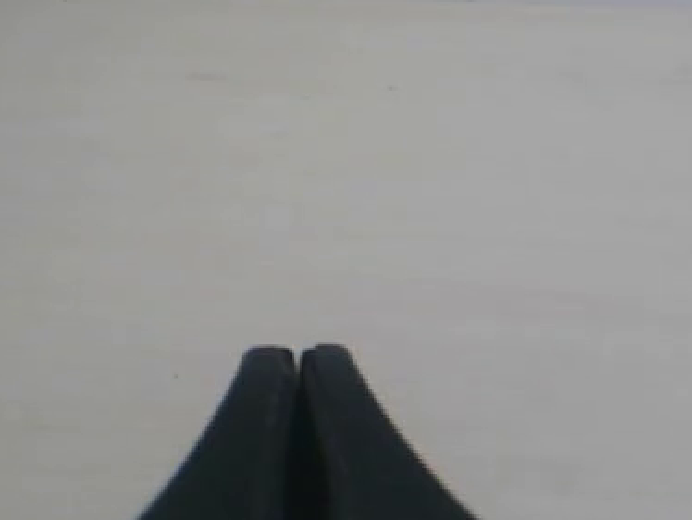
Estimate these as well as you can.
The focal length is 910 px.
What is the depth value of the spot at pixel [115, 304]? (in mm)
396 mm
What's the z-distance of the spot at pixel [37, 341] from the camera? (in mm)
374 mm
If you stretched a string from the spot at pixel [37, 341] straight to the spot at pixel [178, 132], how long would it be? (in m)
0.174 m
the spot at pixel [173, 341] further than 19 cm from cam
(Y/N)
Y
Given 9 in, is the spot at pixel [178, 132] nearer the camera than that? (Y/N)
N
